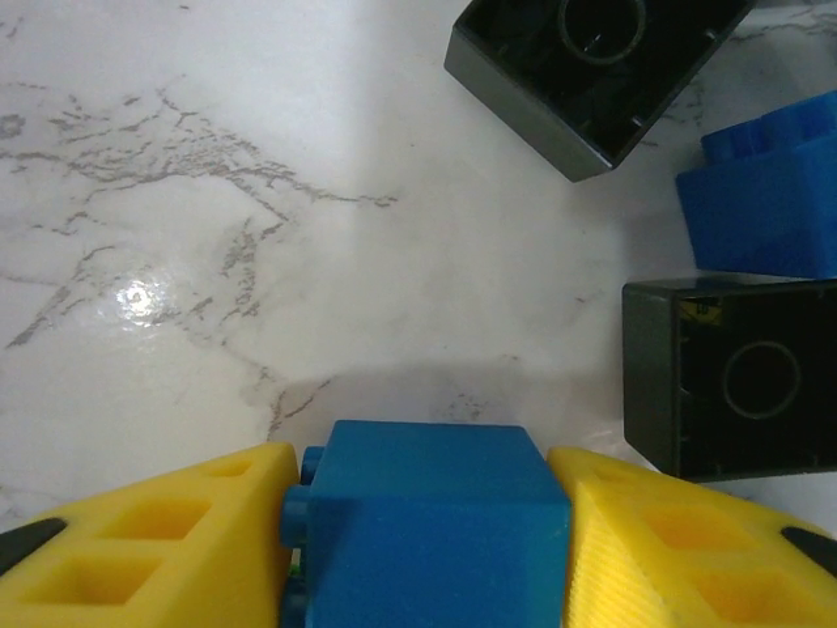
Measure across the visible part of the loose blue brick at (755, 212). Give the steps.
True size ≈ 2.4 cm
Edge pixels: (755, 119), (755, 272)
Size in pixels = 272 − 119 = 153 px
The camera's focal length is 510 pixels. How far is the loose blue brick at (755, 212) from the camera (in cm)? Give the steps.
Depth = focal length × true size ÷ size in pixels = 510 × 2.4 ÷ 153 = 8.0 cm
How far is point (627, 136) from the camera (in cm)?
7.6
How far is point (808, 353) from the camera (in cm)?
8.2
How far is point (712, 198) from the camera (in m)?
0.089
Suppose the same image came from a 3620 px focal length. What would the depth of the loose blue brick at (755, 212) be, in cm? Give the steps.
Depth = focal length × true size ÷ size in pixels = 3620 × 2.4 ÷ 153 = 56.8 cm
